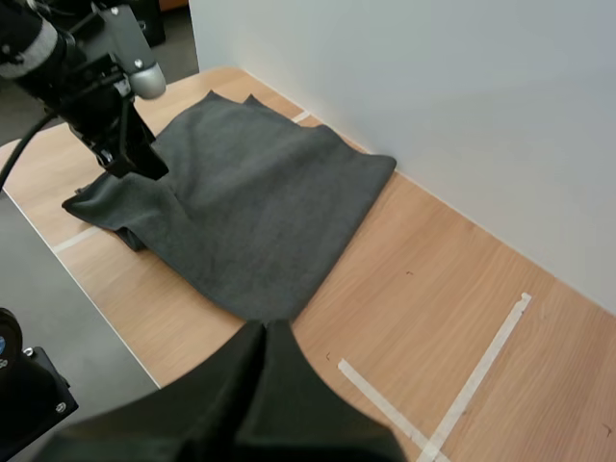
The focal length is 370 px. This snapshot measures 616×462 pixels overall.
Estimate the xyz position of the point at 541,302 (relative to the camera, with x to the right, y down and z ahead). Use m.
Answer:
(0.294, 0.088, 0.474)

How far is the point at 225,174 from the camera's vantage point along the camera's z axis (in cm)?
53.9

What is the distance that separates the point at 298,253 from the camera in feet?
1.54

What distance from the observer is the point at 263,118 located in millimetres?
627

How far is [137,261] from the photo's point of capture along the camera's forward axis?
439mm

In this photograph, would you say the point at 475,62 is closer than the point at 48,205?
Yes

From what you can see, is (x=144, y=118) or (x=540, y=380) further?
(x=144, y=118)

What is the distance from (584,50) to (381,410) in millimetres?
397

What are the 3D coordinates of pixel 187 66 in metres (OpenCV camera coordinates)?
(-0.681, -0.911, 2.013)

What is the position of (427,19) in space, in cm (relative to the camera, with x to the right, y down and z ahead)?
(13.5, -25.0, 43.1)

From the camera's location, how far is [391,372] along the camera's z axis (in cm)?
39.6

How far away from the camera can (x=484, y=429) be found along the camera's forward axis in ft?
1.22

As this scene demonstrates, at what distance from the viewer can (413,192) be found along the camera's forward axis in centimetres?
57.0

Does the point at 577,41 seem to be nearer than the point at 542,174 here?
Yes

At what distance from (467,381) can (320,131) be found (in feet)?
1.36

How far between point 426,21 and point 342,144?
219 mm

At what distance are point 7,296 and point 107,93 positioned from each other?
3.629ft

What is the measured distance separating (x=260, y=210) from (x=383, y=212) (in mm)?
176

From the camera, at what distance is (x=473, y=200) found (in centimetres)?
52.9

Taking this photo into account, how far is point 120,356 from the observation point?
103.4 centimetres

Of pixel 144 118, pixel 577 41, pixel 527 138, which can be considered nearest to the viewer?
pixel 577 41

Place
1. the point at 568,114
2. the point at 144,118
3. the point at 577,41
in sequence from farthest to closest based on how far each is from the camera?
the point at 144,118 → the point at 568,114 → the point at 577,41

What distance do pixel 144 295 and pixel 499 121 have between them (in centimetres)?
45.8
